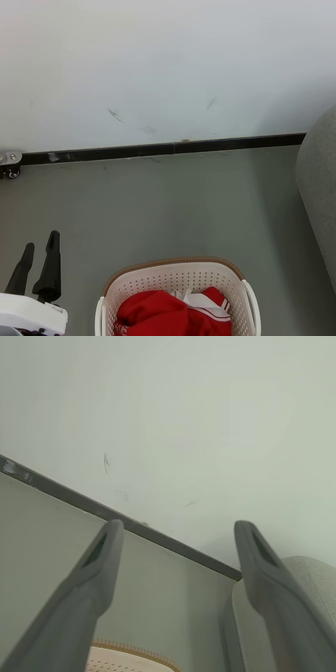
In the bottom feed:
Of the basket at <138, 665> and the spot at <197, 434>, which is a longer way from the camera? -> The spot at <197, 434> is further.
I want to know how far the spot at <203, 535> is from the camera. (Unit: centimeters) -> It's roughly 93.4 cm from the lens.
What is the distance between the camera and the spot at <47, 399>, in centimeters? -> Estimated at 65.8 cm.
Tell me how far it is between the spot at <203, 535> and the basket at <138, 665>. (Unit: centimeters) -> Roughly 50.0 cm in a straight line.
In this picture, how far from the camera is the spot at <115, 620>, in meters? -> It's about 0.682 m away.
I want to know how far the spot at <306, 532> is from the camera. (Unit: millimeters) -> 904 mm or so.
